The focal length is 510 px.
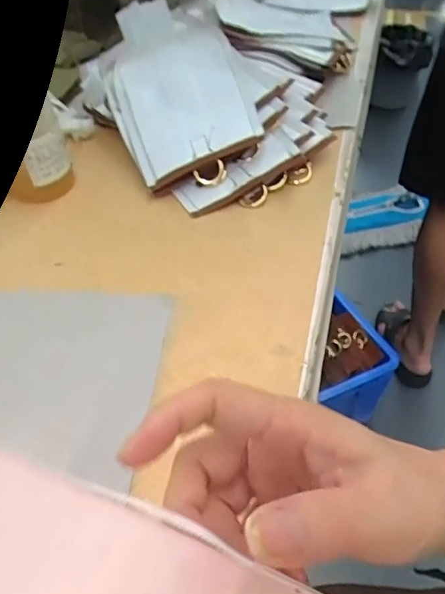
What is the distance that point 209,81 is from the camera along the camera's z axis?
1.680 ft

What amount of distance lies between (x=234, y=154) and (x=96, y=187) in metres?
0.14

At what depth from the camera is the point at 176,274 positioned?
421mm

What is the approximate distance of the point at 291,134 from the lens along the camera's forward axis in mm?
497

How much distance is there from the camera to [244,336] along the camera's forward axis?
14.69 inches

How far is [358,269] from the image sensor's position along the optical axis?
147.8cm

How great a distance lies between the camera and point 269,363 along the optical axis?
35.6cm

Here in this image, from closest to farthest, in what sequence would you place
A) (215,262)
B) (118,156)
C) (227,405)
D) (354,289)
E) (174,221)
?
(227,405)
(215,262)
(174,221)
(118,156)
(354,289)

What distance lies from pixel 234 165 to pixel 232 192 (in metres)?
0.03

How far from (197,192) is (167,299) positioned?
13.9 centimetres

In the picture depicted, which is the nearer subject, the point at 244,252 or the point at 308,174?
the point at 244,252

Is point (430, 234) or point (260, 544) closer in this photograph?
point (260, 544)

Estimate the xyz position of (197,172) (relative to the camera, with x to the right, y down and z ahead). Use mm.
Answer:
(-23, -118, 486)

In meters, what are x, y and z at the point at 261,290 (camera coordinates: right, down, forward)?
(0.031, -0.005, 0.409)

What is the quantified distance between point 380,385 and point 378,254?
55.6cm

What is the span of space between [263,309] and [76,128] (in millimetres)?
319

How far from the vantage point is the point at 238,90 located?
0.51 meters

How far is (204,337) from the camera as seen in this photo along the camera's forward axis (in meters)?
0.37

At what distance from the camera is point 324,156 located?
52.7cm

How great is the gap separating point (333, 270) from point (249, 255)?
0.231 ft

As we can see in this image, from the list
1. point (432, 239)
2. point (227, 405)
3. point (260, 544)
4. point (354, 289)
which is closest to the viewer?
point (260, 544)

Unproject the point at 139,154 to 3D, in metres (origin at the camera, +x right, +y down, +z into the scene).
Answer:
(-0.082, -0.141, 0.506)

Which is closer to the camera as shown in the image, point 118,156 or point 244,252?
point 244,252
